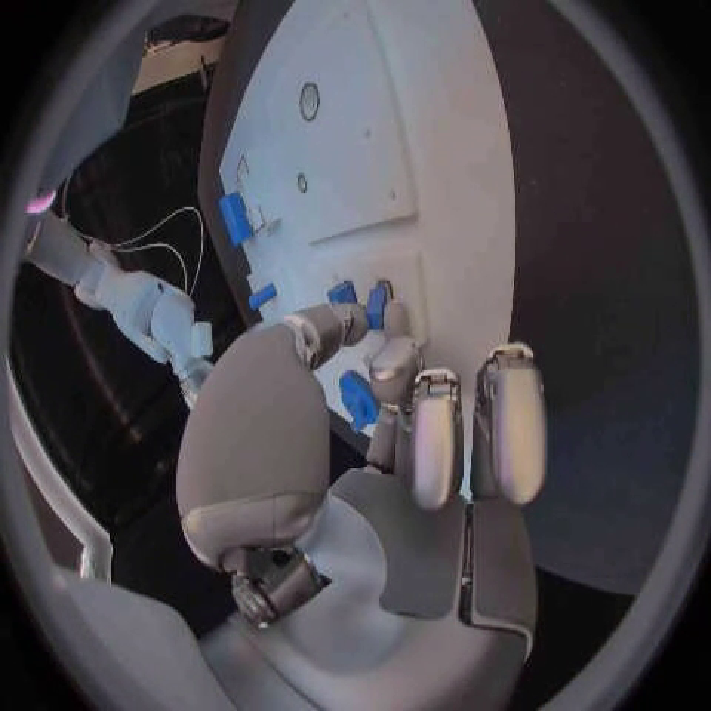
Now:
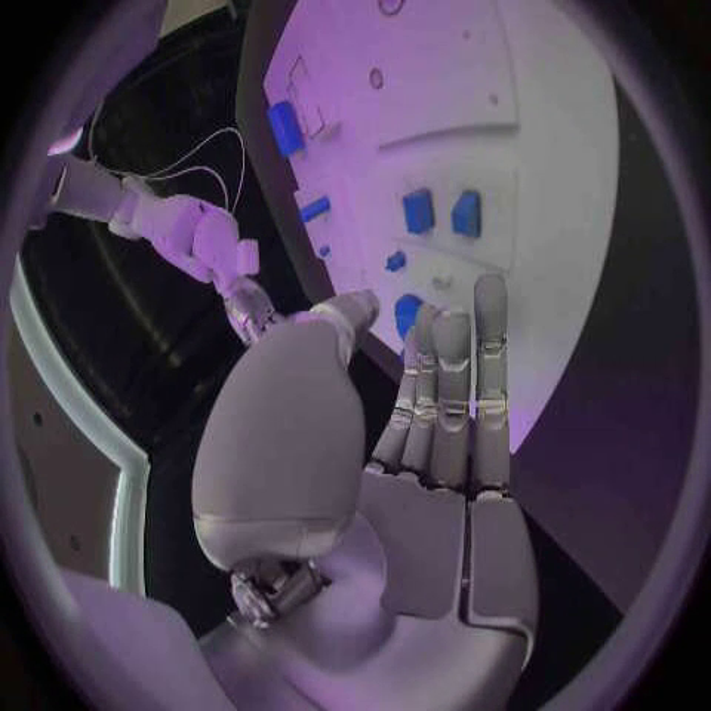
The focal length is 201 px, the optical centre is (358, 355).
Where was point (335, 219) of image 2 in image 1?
[281, 305]
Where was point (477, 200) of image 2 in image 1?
[389, 288]
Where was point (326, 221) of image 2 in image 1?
[275, 306]
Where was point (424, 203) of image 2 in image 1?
[349, 294]
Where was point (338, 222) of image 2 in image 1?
[284, 308]
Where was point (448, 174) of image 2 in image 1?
[363, 267]
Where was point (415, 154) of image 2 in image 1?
[338, 250]
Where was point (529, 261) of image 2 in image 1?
[443, 333]
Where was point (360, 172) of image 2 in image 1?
[297, 265]
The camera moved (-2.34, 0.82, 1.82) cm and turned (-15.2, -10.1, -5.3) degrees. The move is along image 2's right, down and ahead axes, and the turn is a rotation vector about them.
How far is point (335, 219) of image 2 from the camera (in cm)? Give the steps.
In image 1: (281, 305)
Lens distortion: too large to triangulate
Estimated depth ~ 25.0 cm
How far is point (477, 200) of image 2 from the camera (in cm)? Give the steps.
In image 1: (389, 288)
Lens distortion: too large to triangulate
Estimated depth ~ 9.2 cm
